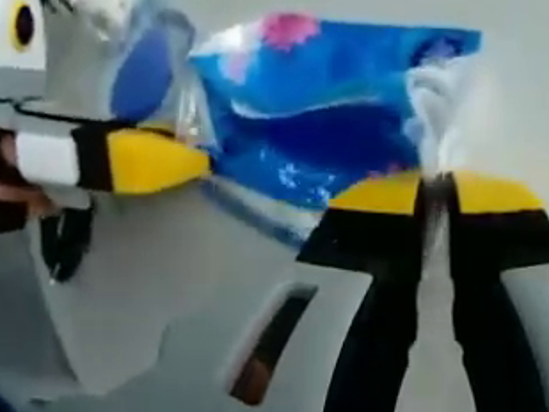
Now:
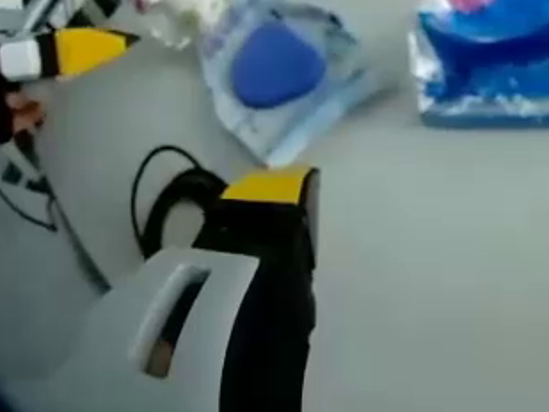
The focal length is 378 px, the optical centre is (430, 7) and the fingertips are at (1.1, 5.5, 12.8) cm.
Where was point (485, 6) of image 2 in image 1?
[299, 46]
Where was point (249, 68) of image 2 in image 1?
[129, 76]
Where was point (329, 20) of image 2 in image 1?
[189, 34]
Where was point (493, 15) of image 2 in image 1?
[299, 63]
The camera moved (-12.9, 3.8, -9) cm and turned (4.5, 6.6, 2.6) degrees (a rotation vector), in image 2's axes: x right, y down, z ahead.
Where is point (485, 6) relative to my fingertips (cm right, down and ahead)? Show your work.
Match in image 1: (299, 46)
Lens distortion: small
Corrected for the turn = (299, 46) rotated by (-4.5, -6.6, -2.6) degrees = (249, 86)
Parallax in x = 249 - 485 = -236 px
Pixels from centre = 249 - 430 = -181 px
Depth = (focal length × move right - pixels from centre × move ahead) / parallax = (378 × (-12.9) - (-181) × (-9)) / (-236) = (-4876.2 - 1629) / (-236) = -6505.2 / (-236) = 27.6 cm
Right of the camera = (x - centre x) × depth / focal length = (485 - 430) × 27.6 / 378 = 4.0 cm
Down from the camera = (y - centre y) × depth / focal length = (6 - 7) × 27.6 / 378 = -0.1 cm
From the fingertips = (right, down, depth) - fingertips = (4.0, -0.1, 27.6) - (1.1, 5.5, 12.8) = (2.9, -5.6, 14.8) cm
Between the fingers? no
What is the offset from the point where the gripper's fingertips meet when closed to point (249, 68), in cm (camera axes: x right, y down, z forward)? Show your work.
Match in image 1: (129, 76)
Lens distortion: too large to triangulate
Estimated depth ≈ 29.3 cm
Right of the camera ≈ -15.4 cm
Down from the camera ≈ 5.2 cm
From the fingertips = (right, down, depth) - fingertips = (-15.4, 5.2, 29.3) - (1.1, 5.5, 12.8) = (-16.5, -0.3, 16.5) cm
Between the fingers? no
